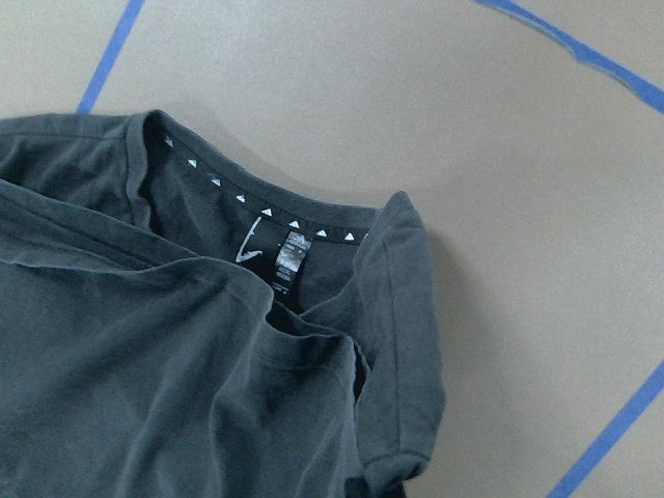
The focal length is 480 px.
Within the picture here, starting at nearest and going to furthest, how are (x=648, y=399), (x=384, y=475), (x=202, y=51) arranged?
(x=384, y=475) < (x=648, y=399) < (x=202, y=51)

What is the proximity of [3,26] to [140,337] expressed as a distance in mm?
240

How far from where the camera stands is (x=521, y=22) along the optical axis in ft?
0.890

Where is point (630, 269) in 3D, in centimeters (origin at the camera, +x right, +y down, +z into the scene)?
(16.8, 1.2, 27.2)

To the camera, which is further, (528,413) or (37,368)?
(37,368)

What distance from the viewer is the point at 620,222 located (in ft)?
0.888

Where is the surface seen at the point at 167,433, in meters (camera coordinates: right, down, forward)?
(-0.103, 0.115, 0.297)

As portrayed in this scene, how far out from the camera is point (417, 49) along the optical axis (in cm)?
28.4

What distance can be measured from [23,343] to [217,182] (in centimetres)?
16.9

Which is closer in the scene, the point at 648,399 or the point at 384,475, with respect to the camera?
the point at 384,475

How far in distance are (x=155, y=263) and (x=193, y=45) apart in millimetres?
143

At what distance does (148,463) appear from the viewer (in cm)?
29.5

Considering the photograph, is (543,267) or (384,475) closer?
(384,475)

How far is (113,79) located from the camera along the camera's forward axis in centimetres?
32.2

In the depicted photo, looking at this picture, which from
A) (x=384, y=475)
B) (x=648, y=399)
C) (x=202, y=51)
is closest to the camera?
(x=384, y=475)

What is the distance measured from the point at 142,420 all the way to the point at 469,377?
0.207m

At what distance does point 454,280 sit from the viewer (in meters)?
0.292

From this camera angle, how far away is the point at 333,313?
0.288 meters

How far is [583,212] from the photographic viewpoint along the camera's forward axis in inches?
10.79

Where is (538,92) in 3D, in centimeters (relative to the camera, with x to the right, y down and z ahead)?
(11.7, -8.8, 27.3)

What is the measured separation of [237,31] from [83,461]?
0.294 m

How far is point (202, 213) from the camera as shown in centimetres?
30.7

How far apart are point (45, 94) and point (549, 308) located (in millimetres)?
361
